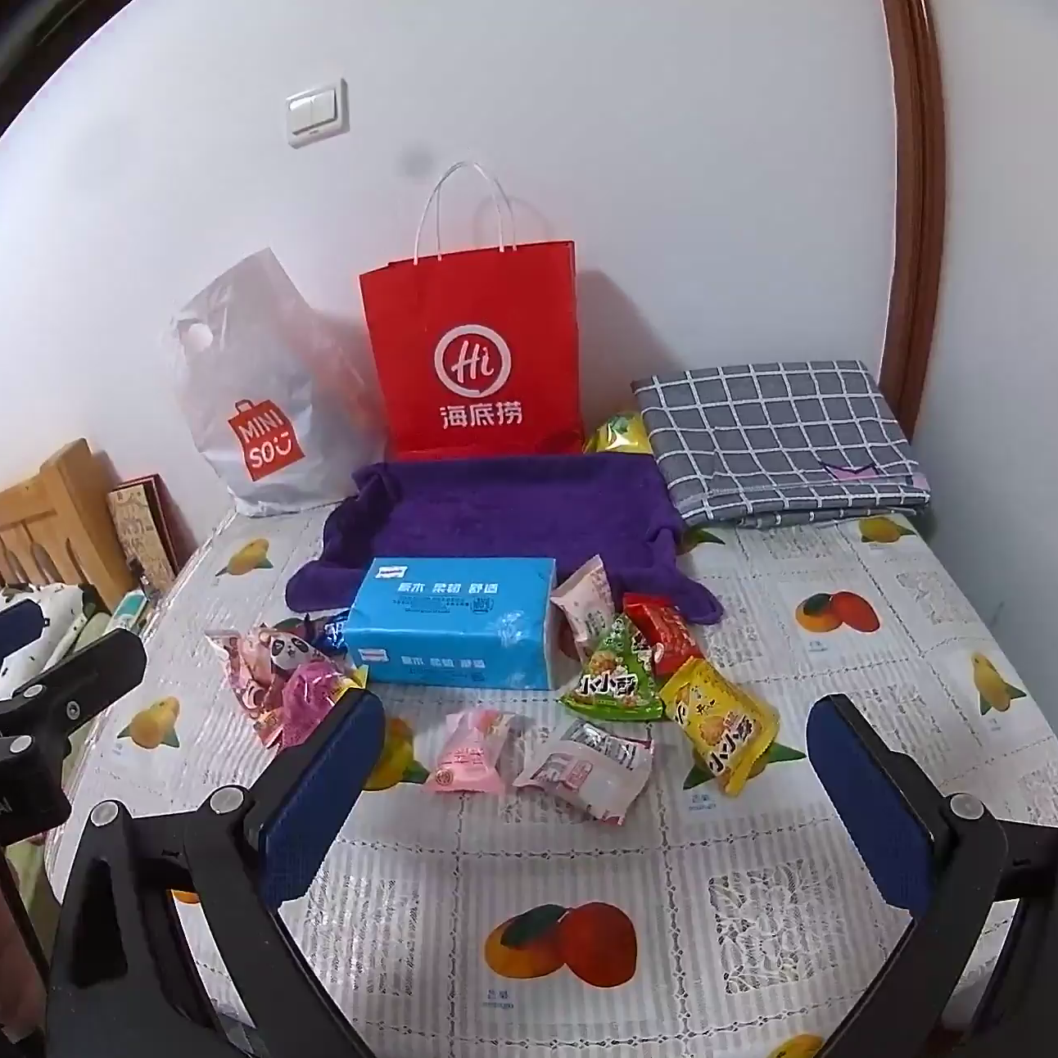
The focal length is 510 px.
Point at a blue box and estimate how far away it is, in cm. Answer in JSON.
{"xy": [464, 623], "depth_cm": 33.6}
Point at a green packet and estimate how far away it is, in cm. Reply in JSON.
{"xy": [615, 686], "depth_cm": 33.2}
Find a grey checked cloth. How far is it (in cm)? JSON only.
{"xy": [760, 445], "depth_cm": 56.3}
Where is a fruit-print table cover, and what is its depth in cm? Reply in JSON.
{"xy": [464, 926], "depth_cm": 21.9}
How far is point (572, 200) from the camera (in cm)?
49.0
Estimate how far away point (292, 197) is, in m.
0.437
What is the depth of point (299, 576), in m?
0.419
